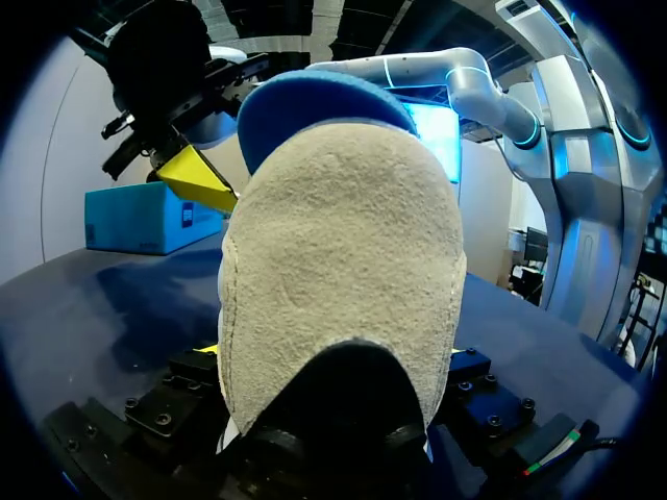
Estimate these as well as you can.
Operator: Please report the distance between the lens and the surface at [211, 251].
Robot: Estimated at 0.408 m.
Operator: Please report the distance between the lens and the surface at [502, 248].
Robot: Estimated at 2.159 m.
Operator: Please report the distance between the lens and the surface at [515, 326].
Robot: Estimated at 0.188 m.
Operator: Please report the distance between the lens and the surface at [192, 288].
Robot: Estimated at 0.227 m.
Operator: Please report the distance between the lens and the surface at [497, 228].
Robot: Estimated at 2.116 m.
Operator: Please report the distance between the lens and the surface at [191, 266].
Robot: Estimated at 0.304 m.
